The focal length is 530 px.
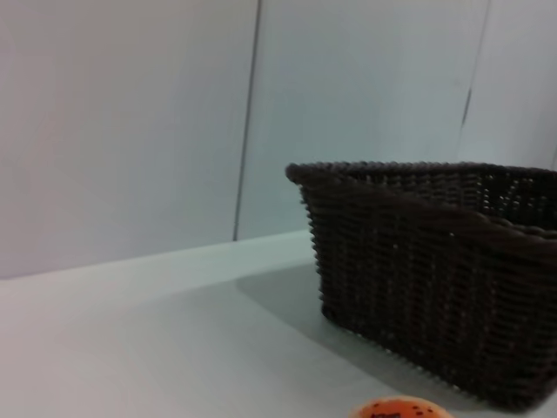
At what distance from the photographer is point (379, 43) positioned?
1.830 feet

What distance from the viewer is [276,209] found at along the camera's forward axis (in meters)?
0.54

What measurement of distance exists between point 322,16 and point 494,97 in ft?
1.27

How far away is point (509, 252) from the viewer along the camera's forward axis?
272mm

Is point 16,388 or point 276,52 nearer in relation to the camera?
point 16,388

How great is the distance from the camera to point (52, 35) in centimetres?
33.7

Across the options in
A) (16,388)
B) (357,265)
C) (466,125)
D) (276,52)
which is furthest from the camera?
(466,125)

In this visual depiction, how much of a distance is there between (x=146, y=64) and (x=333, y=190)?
0.553 ft

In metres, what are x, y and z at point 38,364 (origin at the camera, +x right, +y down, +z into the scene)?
(-0.130, 0.085, 0.298)

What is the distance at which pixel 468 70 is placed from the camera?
694mm

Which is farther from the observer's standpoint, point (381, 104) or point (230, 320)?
point (381, 104)

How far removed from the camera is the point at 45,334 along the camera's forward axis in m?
0.33

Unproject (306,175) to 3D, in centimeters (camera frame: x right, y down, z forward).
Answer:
(2.3, -2.4, 35.6)

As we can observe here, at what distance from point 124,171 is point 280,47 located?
0.580 ft

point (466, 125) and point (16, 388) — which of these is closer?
point (16, 388)

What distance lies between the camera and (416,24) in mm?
588

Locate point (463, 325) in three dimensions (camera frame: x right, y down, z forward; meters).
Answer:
(0.112, 0.067, 0.314)

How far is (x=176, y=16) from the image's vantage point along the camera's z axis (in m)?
0.39

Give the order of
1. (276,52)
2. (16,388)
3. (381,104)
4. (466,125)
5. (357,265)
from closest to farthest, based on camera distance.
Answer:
1. (16,388)
2. (357,265)
3. (276,52)
4. (381,104)
5. (466,125)

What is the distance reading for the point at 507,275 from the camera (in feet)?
0.92

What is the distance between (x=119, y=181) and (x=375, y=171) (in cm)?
20.6

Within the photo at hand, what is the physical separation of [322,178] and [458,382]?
0.15 m

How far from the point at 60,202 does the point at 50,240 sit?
3.0 centimetres
